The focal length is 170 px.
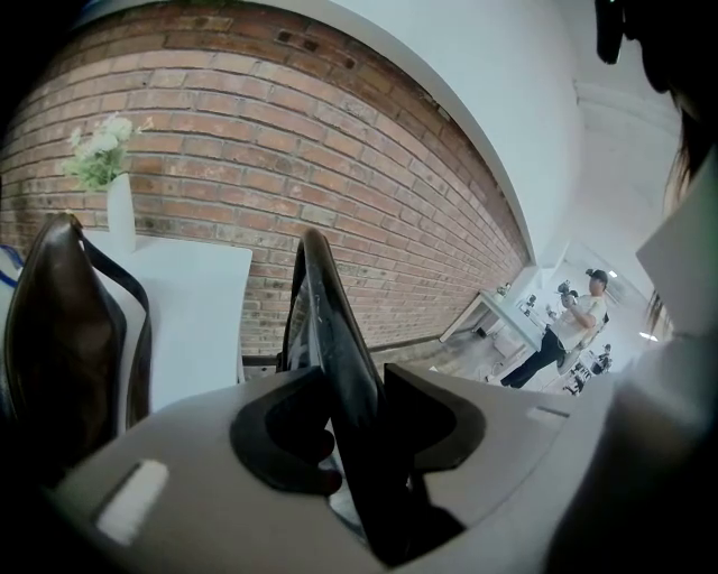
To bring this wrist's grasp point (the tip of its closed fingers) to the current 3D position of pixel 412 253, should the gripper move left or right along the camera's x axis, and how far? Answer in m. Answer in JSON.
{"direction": "right", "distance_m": 0.253}

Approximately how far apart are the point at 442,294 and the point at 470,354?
4.417 feet

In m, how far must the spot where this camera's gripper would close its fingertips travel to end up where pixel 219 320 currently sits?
0.314

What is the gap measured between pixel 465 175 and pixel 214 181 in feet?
3.073

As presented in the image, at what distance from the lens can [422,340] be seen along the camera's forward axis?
64.81 inches

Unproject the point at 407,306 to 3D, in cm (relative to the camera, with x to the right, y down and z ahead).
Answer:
(32.4, 15.3, 109.2)

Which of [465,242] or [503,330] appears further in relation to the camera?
[503,330]

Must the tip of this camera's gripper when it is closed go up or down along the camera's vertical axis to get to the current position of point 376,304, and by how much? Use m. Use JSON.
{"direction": "down", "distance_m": 0.063}

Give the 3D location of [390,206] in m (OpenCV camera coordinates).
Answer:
(0.120, -0.288, 0.596)

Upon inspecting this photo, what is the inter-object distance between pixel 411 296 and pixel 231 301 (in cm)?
93.9

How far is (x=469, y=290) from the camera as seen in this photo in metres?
1.406

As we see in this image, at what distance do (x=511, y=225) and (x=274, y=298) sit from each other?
1.699 m

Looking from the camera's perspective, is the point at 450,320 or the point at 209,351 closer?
the point at 209,351

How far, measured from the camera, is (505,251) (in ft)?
4.199

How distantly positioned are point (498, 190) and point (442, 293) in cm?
78.6

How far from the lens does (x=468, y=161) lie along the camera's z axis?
57.6 cm

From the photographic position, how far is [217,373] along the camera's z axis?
0.194 m

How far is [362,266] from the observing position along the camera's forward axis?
0.724m

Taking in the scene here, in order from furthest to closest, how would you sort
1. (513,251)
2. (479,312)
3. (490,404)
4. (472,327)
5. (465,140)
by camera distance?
(472,327) → (479,312) → (513,251) → (465,140) → (490,404)

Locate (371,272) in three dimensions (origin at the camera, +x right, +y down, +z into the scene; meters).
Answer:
(0.060, -0.049, 0.773)

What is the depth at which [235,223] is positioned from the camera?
42.1 cm

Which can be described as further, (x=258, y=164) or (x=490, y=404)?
(x=258, y=164)

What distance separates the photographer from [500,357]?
7.136ft

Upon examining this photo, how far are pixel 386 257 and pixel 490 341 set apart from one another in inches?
117.70

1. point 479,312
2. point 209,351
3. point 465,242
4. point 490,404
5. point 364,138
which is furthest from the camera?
point 479,312

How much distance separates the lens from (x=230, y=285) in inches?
13.52

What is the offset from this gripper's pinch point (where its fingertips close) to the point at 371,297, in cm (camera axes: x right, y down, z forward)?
(6.1, 2.0, 77.4)
